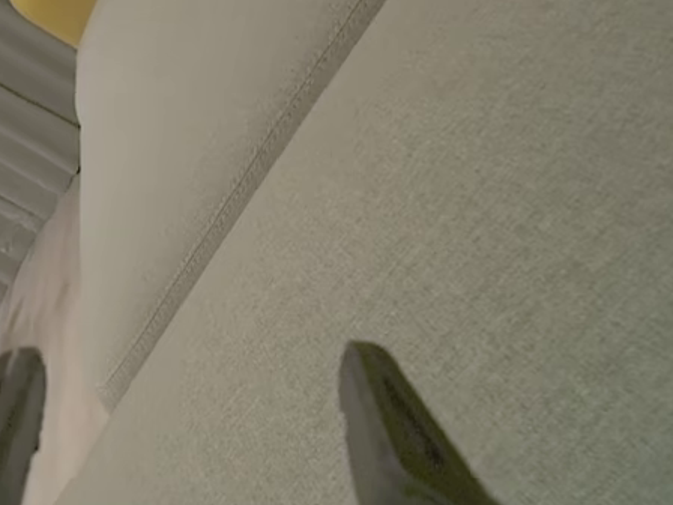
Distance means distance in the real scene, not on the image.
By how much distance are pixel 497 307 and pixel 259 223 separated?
19.5 centimetres

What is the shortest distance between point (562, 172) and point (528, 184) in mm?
11

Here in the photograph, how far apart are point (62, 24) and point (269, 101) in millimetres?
2373

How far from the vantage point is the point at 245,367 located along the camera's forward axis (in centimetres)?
31.1

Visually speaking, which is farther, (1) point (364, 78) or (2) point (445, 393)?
(1) point (364, 78)

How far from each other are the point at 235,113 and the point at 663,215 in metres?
0.461

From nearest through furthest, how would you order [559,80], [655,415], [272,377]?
[655,415] → [559,80] → [272,377]

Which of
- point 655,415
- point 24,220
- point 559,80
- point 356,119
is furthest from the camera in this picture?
point 24,220

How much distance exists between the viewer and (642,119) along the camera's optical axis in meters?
0.217

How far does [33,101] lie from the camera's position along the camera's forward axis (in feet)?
11.498

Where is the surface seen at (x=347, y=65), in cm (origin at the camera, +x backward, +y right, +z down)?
(-43.1, 0.4, -10.3)

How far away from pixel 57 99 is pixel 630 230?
369.9 cm

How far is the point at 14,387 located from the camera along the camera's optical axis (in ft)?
0.290

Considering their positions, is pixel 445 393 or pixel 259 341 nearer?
pixel 445 393

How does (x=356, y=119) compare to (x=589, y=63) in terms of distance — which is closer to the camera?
(x=589, y=63)

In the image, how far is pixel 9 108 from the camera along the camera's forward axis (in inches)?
137.00

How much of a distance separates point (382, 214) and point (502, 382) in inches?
3.94

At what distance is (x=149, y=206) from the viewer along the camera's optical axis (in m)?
0.674

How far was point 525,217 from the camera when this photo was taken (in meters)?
0.229

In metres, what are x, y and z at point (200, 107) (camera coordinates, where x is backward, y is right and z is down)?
(-0.672, -0.123, -0.131)

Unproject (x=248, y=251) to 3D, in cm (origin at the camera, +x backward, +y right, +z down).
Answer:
(-38.3, -4.5, 0.0)

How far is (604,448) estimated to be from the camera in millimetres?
175

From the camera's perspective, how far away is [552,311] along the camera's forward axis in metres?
0.204
